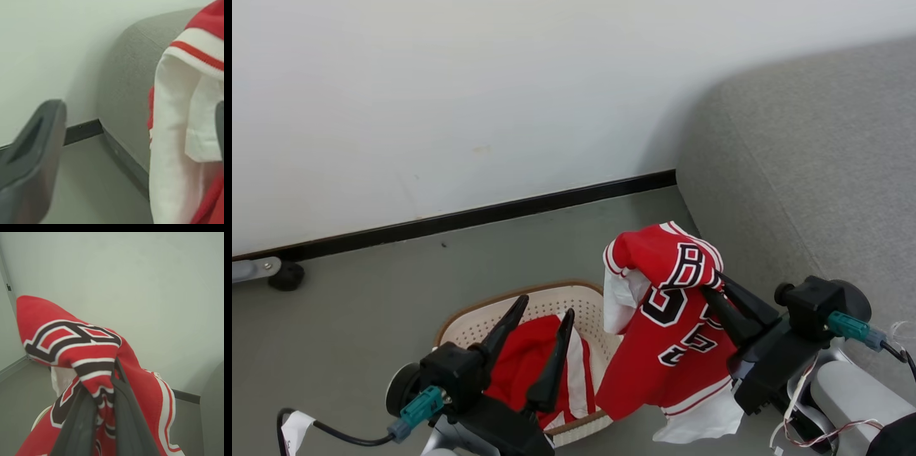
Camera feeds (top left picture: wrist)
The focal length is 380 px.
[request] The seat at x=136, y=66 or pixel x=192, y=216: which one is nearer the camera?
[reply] pixel x=192, y=216
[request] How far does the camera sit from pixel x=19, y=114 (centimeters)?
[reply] around 73.8 cm
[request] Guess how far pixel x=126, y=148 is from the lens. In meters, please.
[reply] around 0.691 m
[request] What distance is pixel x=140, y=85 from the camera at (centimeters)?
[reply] around 62.8 cm
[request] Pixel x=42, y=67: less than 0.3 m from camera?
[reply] no
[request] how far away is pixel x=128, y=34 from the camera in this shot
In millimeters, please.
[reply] around 676 mm
